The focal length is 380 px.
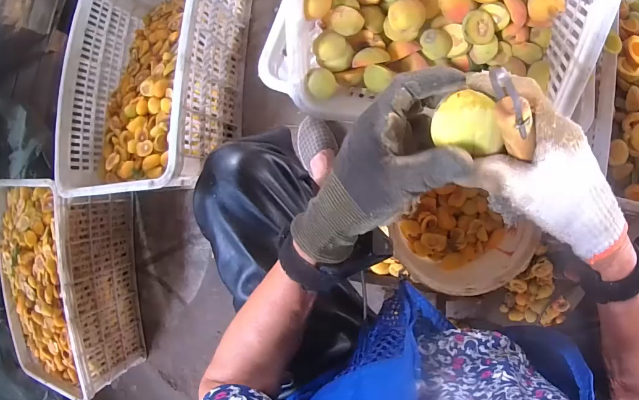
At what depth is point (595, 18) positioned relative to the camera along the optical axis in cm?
30.5

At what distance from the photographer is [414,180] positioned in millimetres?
250

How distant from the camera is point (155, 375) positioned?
99.7 centimetres

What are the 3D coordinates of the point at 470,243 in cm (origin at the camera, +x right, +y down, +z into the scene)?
(29.2, 8.5, 69.6)

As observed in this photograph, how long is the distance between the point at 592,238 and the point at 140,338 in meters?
1.084

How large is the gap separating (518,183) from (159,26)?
0.978 metres

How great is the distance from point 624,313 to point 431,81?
240 mm

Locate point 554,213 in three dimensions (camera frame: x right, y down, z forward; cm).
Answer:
(15.6, 0.8, 21.9)

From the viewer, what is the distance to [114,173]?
2.698 feet

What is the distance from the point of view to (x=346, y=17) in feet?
1.427

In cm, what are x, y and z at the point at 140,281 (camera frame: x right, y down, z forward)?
(-50.6, 20.7, 95.2)

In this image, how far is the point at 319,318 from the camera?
402mm

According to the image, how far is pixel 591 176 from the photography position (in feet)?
0.679

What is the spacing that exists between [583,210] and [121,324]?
1.044 metres

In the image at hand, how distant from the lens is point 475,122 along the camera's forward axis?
0.234 meters

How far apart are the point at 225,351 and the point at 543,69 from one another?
1.751ft

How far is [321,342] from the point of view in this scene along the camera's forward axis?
0.409 metres
